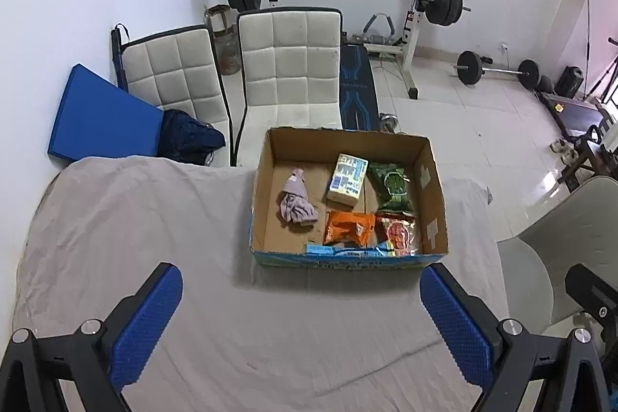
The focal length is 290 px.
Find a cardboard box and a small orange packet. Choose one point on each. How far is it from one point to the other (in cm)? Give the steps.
Cardboard box: pixel (277, 243), depth ≈ 55.6 cm
Small orange packet: pixel (354, 228), depth ≈ 52.9 cm
Difference across the image ≈ 14.8 cm
Depth difference = 55.6 − 52.9 = 2.7 cm
Total distance = √(difference across the image² + depth difference²) = √(14.8² + 2.7²) = 15.0 cm
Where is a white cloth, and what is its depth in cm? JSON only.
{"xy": [272, 370], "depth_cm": 42.0}
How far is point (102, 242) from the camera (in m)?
0.54
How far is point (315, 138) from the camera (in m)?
0.59
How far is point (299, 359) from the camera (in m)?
0.43
